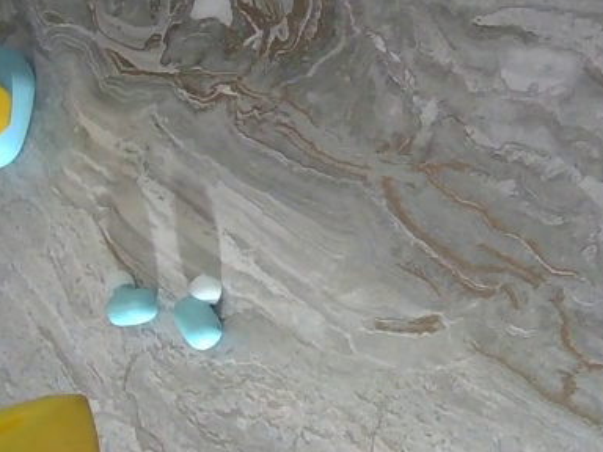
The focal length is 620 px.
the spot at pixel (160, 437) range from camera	0.26 m
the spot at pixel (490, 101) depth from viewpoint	0.19 m
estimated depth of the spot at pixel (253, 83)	0.24 m
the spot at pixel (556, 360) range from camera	0.18 m
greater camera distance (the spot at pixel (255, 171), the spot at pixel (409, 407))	the spot at pixel (255, 171)
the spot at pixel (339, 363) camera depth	0.22 m
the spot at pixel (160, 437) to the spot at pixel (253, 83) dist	0.15 m
